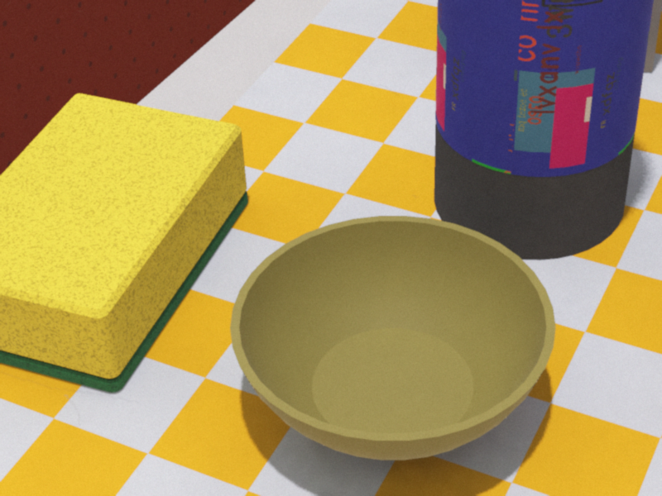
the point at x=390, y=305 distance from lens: 0.476 meters
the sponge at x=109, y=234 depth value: 0.466 meters
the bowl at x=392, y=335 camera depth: 0.472 meters
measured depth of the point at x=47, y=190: 0.486 meters
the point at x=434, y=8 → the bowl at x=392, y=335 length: 0.233 meters
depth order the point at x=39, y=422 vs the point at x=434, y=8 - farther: the point at x=434, y=8
